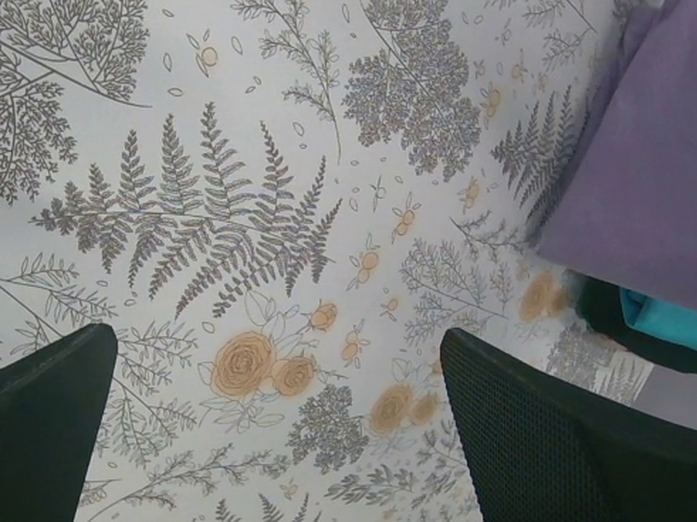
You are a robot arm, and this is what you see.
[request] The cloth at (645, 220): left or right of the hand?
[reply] right
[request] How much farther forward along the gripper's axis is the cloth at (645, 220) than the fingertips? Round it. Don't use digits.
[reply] seven inches
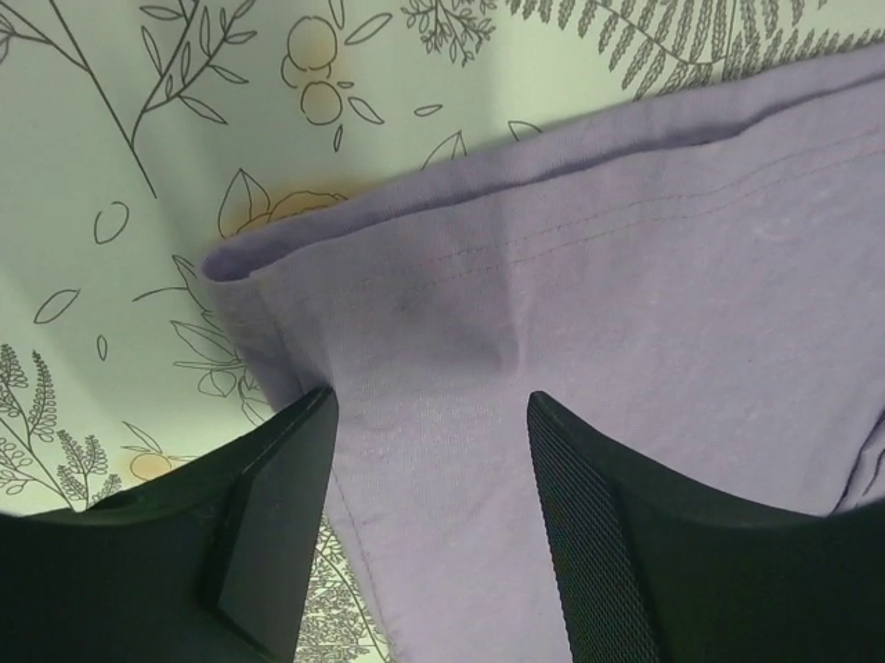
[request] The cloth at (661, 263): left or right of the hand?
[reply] right
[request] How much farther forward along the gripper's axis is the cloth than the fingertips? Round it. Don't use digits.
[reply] one inch
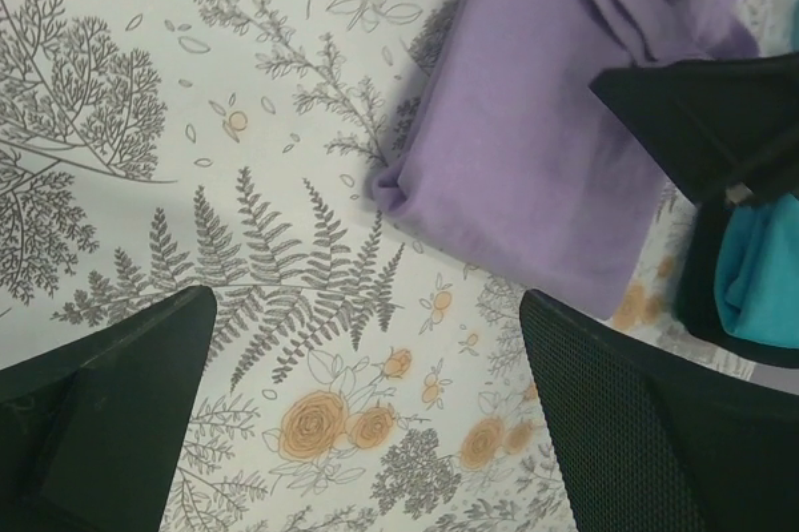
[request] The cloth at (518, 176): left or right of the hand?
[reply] right
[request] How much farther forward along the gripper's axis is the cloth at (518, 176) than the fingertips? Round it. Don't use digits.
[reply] five inches
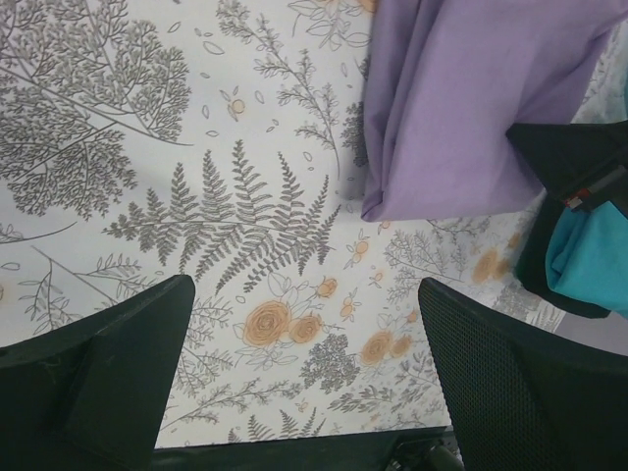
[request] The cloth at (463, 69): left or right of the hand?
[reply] right
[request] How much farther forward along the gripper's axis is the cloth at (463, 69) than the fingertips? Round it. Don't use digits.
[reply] six inches
